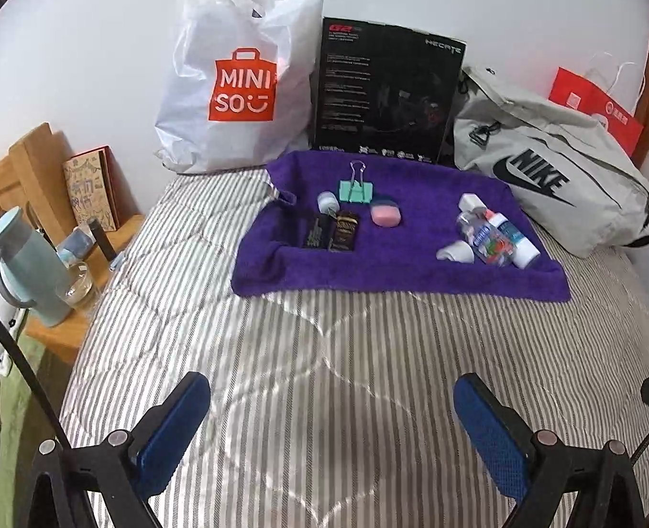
**Give the depth of the grey Nike bag seen at (551, 179) relative to the camera. Reply in plain English.**
The grey Nike bag seen at (551, 179) is at a depth of 32.5 centimeters.

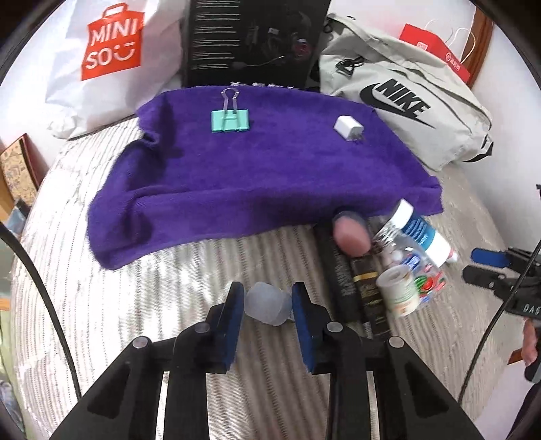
**Give the depth of the small translucent cap seen at (268, 303) relative to the camera. Reply in plain English.**
The small translucent cap seen at (268, 303) is at a depth of 12.1 centimeters.

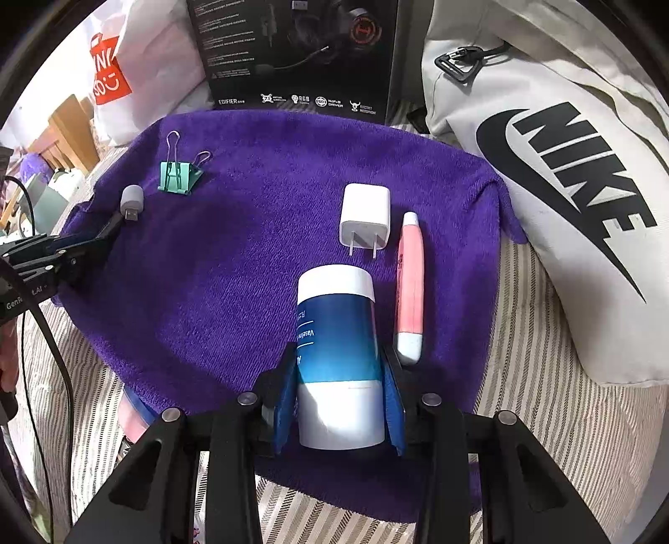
**Give the depth of the blue-and-white Vaseline tube seen at (335, 335) relative to the camera. Reply in plain English.**
The blue-and-white Vaseline tube seen at (335, 335) is at a depth of 9.6 centimeters.

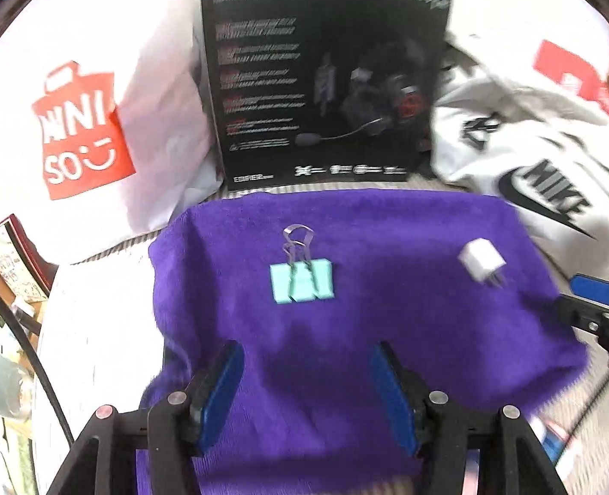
**Give the depth of point (462, 117) relative to the camera. Reply in plain English.**
Point (462, 117) is at a depth of 22.6 centimeters.

